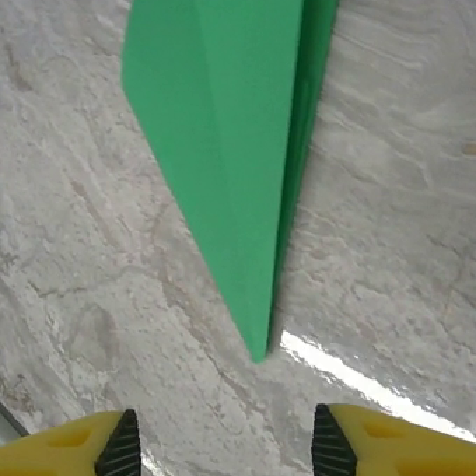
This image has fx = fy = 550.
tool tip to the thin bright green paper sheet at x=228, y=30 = 13.3 centimetres
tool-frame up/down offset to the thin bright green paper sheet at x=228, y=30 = 5.4 centimetres up
